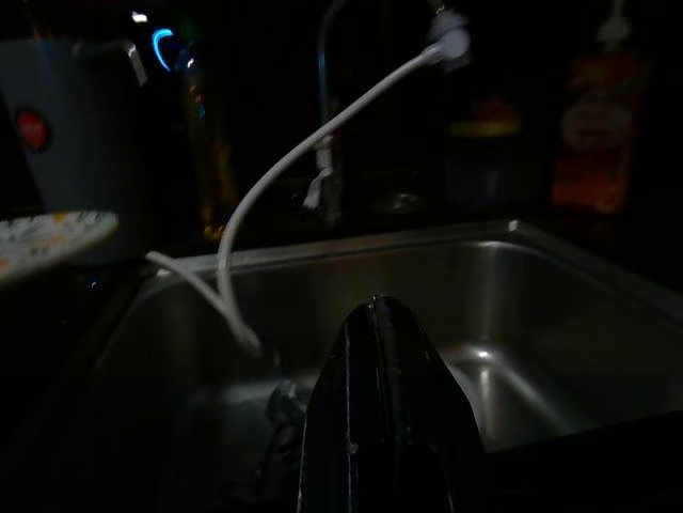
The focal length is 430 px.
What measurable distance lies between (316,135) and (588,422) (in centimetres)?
43.7

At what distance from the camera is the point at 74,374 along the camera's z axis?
343 mm

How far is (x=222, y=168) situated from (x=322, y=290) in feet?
0.667

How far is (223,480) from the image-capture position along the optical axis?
0.486 m

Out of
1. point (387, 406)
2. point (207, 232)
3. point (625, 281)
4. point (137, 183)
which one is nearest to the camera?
point (387, 406)

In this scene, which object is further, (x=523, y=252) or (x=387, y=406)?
(x=523, y=252)

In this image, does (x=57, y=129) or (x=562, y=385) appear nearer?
(x=57, y=129)

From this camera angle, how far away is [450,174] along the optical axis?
65.6 cm

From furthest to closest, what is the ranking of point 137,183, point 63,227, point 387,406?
point 137,183
point 63,227
point 387,406

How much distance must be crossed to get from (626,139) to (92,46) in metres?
0.611

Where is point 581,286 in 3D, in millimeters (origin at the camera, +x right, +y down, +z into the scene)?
(269, 40, 484)

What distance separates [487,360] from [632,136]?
0.340m

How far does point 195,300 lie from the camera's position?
0.534m

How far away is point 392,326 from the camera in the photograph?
8.6 cm

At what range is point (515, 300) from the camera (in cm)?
57.2

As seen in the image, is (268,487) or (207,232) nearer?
(268,487)

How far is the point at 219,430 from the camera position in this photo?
0.541m

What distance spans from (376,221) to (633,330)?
1.082 ft

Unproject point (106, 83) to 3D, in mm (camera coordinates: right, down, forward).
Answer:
(-248, -176, 458)

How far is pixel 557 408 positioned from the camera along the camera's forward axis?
0.514 metres

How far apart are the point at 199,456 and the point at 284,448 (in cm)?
9.9

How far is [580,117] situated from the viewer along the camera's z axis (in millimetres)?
556

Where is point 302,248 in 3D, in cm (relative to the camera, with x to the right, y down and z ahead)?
(-5.1, -0.3, 58.0)
